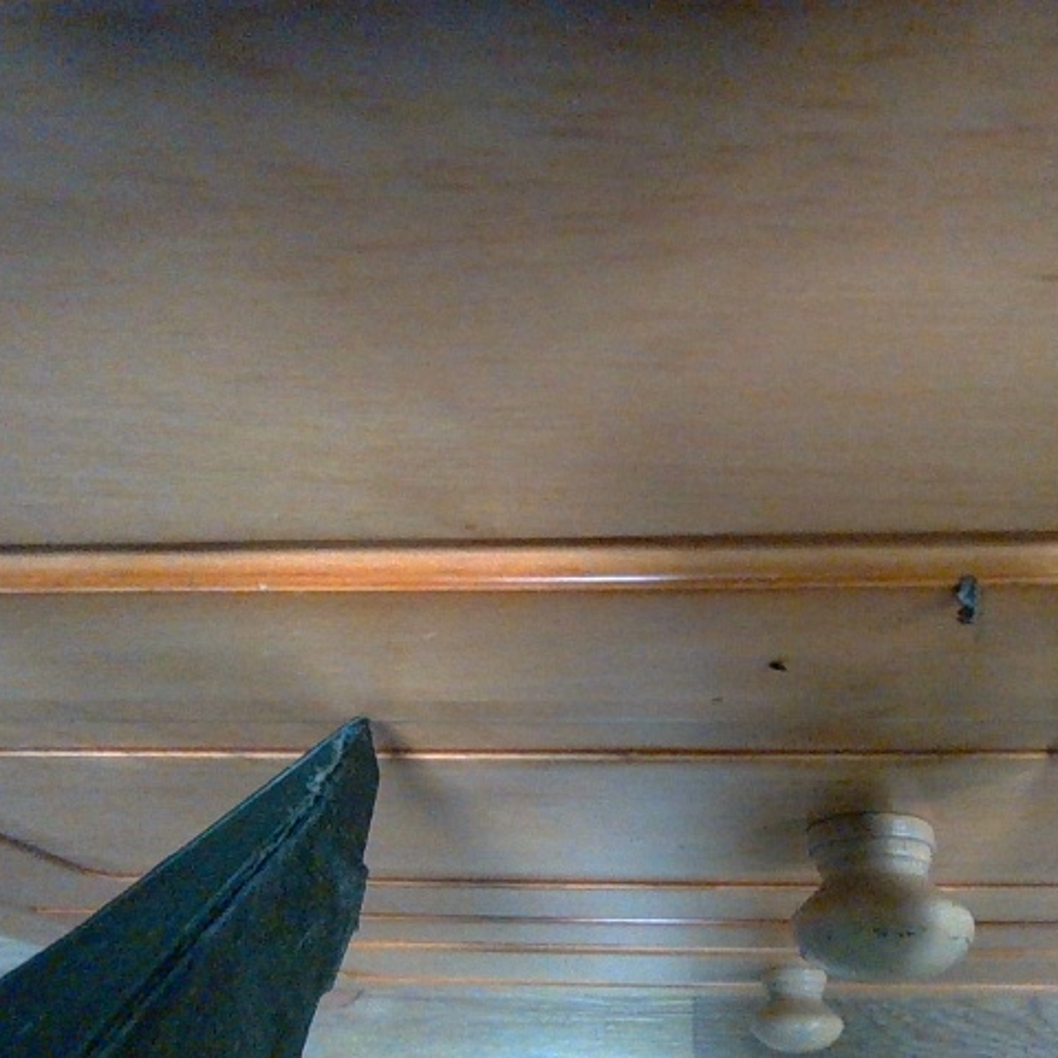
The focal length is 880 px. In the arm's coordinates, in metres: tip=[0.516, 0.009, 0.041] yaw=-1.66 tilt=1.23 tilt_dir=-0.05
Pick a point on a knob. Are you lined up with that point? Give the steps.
Knob: pixel (884, 915)
Spot straight below the gripper: (716, 736)
Offset right in the image ≈ 0.020 m
Offset up in the image ≈ -0.011 m
Image right, in the arm's axes = (cos(yaw), sin(yaw)) = (cos(-1.66), sin(-1.66)) = (-0.089, -0.996)
Image up, in the arm's axes = (-sin(yaw), cos(yaw)) = (0.996, -0.089)
Move = offset right * image right + offset up * image up = 0.020 * (-0.089, -0.996) + (-0.011) * (0.996, -0.089) = (-0.013, -0.019) m
Target = tip + move = (0.516, 0.009) + (-0.013, -0.019) = (0.503, -0.010) m
Distance to move = sqrt((-0.013)^2 + (-0.019)^2) = 0.023 m
Lined up (within 0.02 m)? 0.023 >= 0.02, so no
